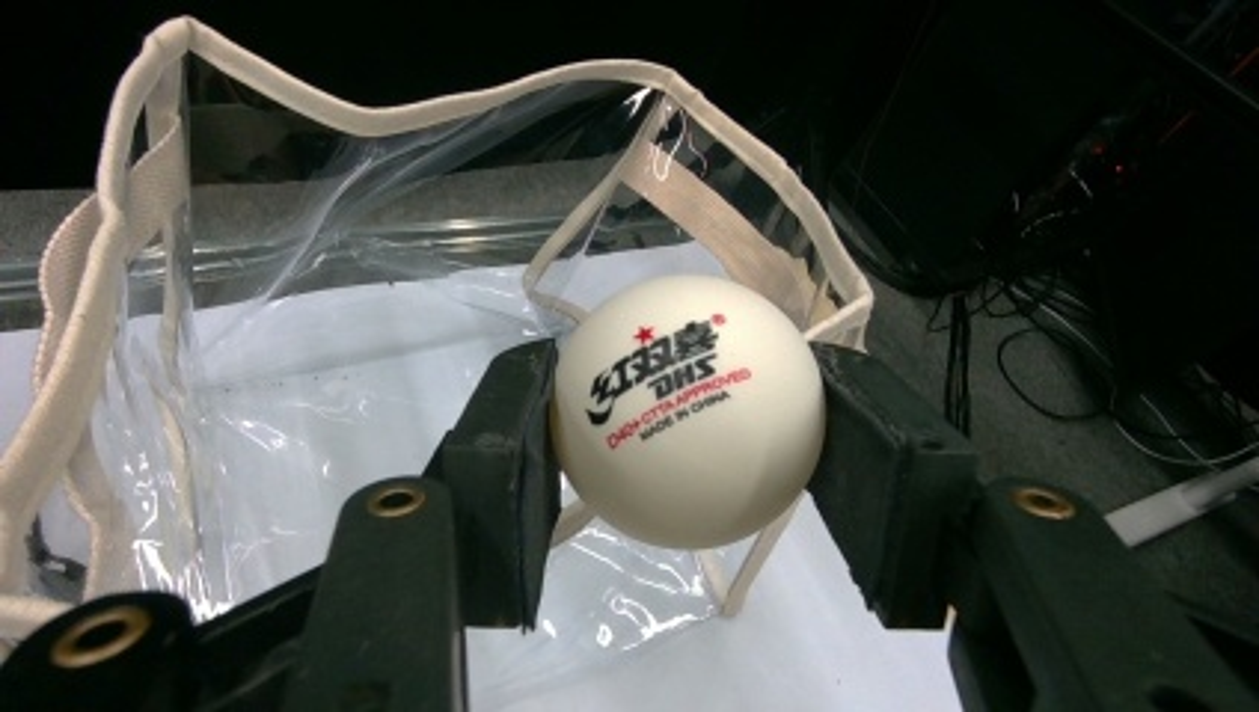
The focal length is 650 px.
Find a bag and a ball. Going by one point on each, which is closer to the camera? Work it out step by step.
Bag: pixel (316, 244), depth: about 30.8 cm
Ball: pixel (687, 404), depth: about 8.3 cm
Depths: 8.3 < 30.8
Closer: ball
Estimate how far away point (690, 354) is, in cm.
8.6
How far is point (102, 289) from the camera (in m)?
0.140
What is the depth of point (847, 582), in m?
0.369
